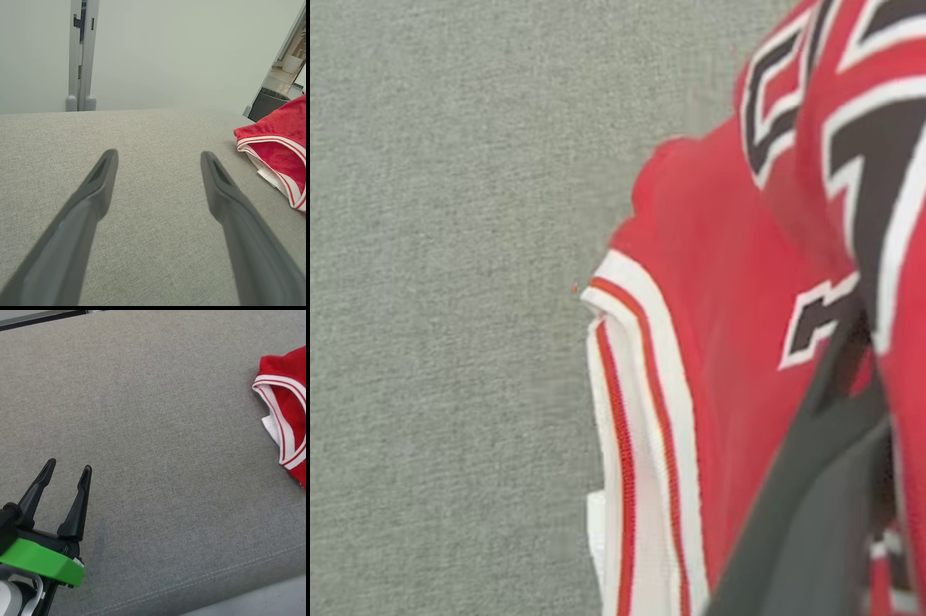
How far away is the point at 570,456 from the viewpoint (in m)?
0.280

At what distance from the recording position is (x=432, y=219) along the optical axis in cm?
32.8

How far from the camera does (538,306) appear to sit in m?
0.301

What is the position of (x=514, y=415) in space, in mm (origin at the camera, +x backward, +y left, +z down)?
(-291, 30, 33)

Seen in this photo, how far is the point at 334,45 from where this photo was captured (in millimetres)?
383

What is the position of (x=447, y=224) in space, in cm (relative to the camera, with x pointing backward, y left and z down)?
(-32.5, 5.7, -3.0)

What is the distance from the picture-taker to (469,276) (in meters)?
0.314

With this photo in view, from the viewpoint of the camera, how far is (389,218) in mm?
334

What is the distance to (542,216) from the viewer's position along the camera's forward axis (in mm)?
314

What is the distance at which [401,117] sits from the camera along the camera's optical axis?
35.2cm

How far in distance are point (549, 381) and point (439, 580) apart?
6.4cm

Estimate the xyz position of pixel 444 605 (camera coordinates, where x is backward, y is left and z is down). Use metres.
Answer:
(-0.280, 0.047, 0.087)

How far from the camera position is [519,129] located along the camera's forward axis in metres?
0.331
